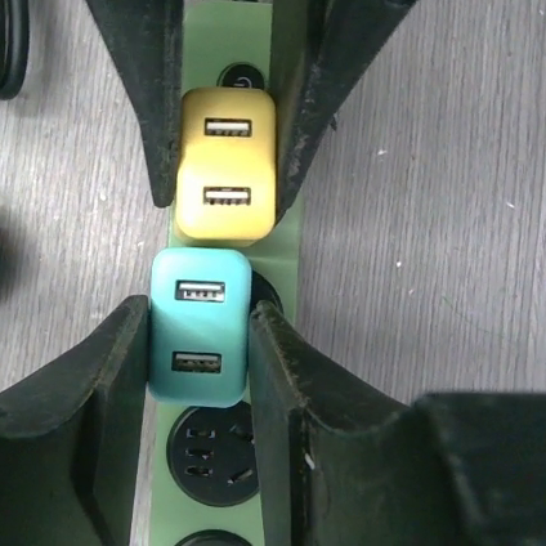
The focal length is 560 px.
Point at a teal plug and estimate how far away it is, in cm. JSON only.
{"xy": [200, 294], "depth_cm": 14.1}
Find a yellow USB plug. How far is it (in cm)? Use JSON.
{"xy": [227, 113], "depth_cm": 14.5}
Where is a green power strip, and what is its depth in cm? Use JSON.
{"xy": [227, 25], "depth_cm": 19.2}
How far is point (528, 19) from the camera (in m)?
0.223
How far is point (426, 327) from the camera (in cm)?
21.9
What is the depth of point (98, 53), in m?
0.221
